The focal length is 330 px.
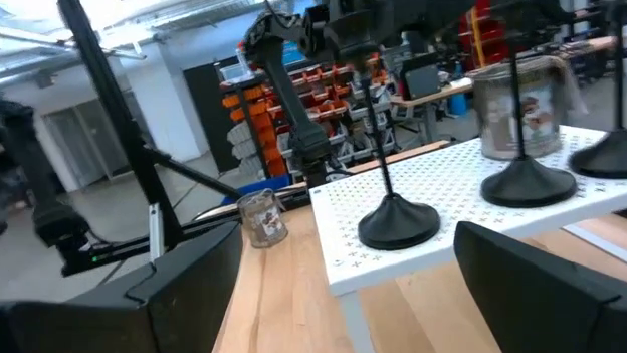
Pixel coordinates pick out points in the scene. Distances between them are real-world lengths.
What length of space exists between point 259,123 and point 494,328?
8.549 feet

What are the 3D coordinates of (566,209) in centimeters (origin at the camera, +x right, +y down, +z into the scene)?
(18.7, 2.5, 23.5)

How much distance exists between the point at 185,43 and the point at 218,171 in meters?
1.878

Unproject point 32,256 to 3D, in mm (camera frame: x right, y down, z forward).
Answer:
(-3091, 885, 3557)

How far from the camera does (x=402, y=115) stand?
2.575m

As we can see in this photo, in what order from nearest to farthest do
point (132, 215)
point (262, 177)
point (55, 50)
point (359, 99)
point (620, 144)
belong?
point (620, 144), point (359, 99), point (262, 177), point (132, 215), point (55, 50)

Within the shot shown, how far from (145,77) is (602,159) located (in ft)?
17.201

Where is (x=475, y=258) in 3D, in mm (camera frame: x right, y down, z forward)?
(47, 24, 93)

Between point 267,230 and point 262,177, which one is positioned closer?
point 267,230

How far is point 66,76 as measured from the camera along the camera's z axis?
425.2 centimetres

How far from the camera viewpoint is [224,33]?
464.0cm

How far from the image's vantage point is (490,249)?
8.6cm

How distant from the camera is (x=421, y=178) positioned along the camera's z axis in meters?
0.369

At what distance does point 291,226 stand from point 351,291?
1.475 ft

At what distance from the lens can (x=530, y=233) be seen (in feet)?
0.776

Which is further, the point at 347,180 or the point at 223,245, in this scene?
the point at 347,180

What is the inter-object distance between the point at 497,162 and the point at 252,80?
2.333 metres

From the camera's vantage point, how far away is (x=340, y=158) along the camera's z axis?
244.3 cm

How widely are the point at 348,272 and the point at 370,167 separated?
0.626 meters

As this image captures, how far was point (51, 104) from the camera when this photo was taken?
4.290 meters

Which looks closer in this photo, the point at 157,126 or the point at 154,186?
the point at 154,186

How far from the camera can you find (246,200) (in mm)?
627

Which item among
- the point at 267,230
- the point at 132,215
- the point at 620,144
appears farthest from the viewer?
the point at 132,215
